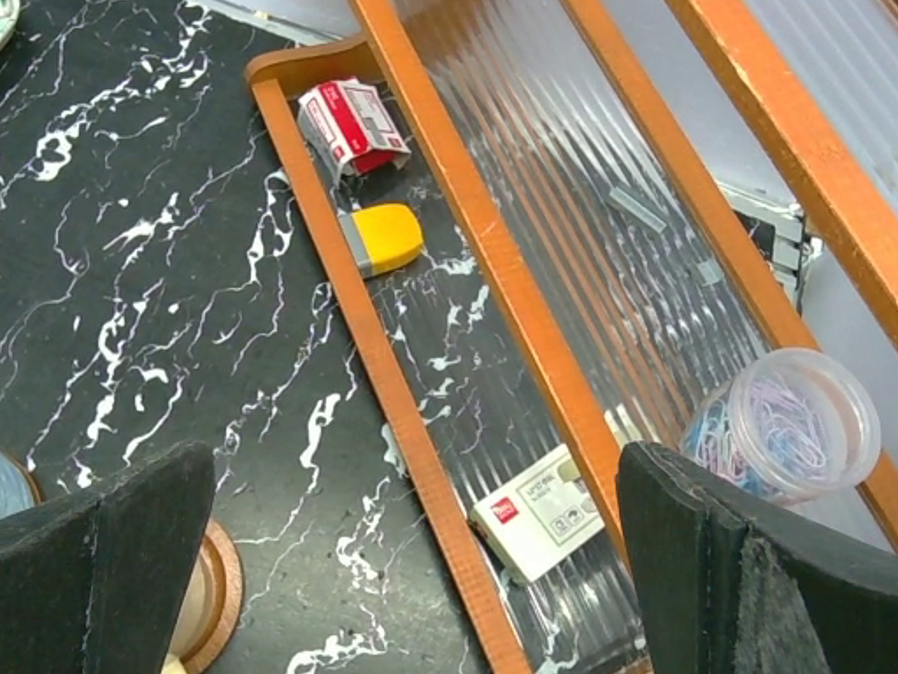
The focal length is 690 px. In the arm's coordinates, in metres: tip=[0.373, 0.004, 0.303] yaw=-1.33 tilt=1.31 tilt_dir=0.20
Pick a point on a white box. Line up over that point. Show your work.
White box: pixel (539, 509)
Where the gripper would land: (349, 603)
Error right in the image ≈ 0.106 m
Error up in the image ≈ 0.048 m
Image right, in the arm's axes = (cos(yaw), sin(yaw)) = (cos(-1.33), sin(-1.33)) = (0.238, -0.971)
Image up, in the arm's axes = (-sin(yaw), cos(yaw)) = (0.971, 0.238)
Move = error right · image right + error up · image up = 0.106 · (0.238, -0.971) + 0.048 · (0.971, 0.238) = (0.072, -0.092) m
Target = tip + move = (0.373, 0.004) + (0.072, -0.092) = (0.445, -0.088) m
Length of the move = √(0.072² + (-0.092)²) = 0.117 m
Lined up before the move (within 0.02 m)? 0.117 ≥ 0.02, so no
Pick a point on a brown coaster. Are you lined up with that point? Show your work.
Brown coaster: pixel (218, 606)
Where the gripper would land: (349, 603)
Error right in the image ≈ -0.073 m
Error up in the image ≈ -0.004 m
Image right, in the arm's axes = (cos(yaw), sin(yaw)) = (cos(-1.33), sin(-1.33)) = (0.238, -0.971)
Image up, in the arm's axes = (-sin(yaw), cos(yaw)) = (0.971, 0.238)
Move = error right · image right + error up · image up = -0.073 · (0.238, -0.971) + (-0.004) · (0.971, 0.238) = (-0.021, 0.070) m
Target = tip + move = (0.373, 0.004) + (-0.021, 0.070) = (0.352, 0.074) m
Length of the move = √((-0.021)² + 0.070²) = 0.073 m
Lined up (within 0.02 m)? 0.073 ≥ 0.02, so no
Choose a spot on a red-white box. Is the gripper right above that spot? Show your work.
Red-white box: pixel (349, 123)
Where the gripper would land: (349, 603)
Error right in the image ≈ -0.019 m
Error up in the image ≈ 0.320 m
Image right, in the arm's axes = (cos(yaw), sin(yaw)) = (cos(-1.33), sin(-1.33)) = (0.238, -0.971)
Image up, in the arm's axes = (-sin(yaw), cos(yaw)) = (0.971, 0.238)
Move = error right · image right + error up · image up = -0.019 · (0.238, -0.971) + 0.320 · (0.971, 0.238) = (0.306, 0.095) m
Target = tip + move = (0.373, 0.004) + (0.306, 0.095) = (0.679, 0.099) m
Length of the move = √(0.306² + 0.095²) = 0.320 m
Lined up (within 0.02 m)? 0.320 ≥ 0.02, so no
